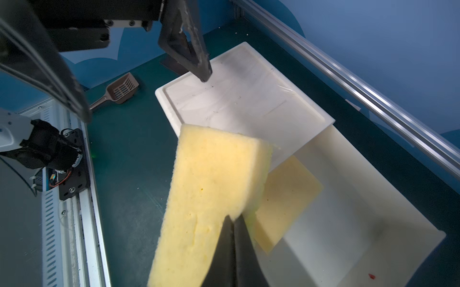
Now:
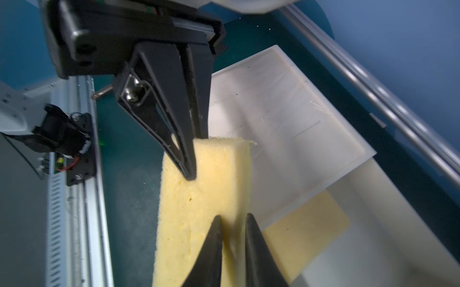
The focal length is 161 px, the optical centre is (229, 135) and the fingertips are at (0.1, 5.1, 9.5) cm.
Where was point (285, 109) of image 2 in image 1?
[255, 94]
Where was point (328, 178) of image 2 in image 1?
[294, 146]
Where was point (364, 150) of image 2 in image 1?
[324, 119]
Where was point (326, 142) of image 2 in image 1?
[292, 117]
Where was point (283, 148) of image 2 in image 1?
[255, 127]
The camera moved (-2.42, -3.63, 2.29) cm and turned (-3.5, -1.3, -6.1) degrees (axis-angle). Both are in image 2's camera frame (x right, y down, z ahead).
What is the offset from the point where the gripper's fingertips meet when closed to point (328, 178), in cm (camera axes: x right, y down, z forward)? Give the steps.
Same point in image 1: (294, 146)
Lens distortion: small, but non-square pixels can throw off triangulation
Depth by eye ≈ 18.4 cm
Right of the camera ≈ 11.3 cm
Down from the camera ≈ 4.6 cm
From the fingertips = (right, down, depth) − fingertips = (11.3, 4.6, 18.4) − (0.1, 5.1, 9.5) = (11.2, -0.5, 8.9) cm
Between the fingers? no
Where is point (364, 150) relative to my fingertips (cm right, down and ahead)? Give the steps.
Same point in image 1: (324, 119)
Lens distortion: small
Without the rotation = (324, 119) rotated by (3.5, 1.3, 6.1) degrees = (331, 119)
Disparity in x = 331 − 364 = -33 px
Pixels from centre = 331 − 229 = 102 px
Depth = (focal length × move right − pixels from centre × move ahead) / disparity = (161 × (-2.42) − 102 × 2.29) / (-33) = (-389.62 − 233.58) / (-33) = -623.2 / (-33) = 18.9 cm
Right of the camera = (x − centre x) × depth / focal length = (364 − 229) × 18.9 / 161 = 15.8 cm
Down from the camera = (y − centre y) × depth / focal length = (150 − 135) × 18.9 / 161 = 1.8 cm
From the fingertips = (right, down, depth) − fingertips = (15.8, 1.8, 18.9) − (0.1, 5.1, 9.5) = (15.7, -3.3, 9.4) cm
Between the fingers? no
